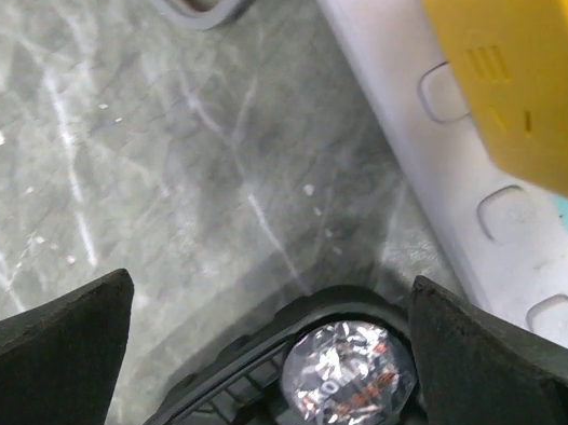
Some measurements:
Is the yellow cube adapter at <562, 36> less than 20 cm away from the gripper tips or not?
Yes.
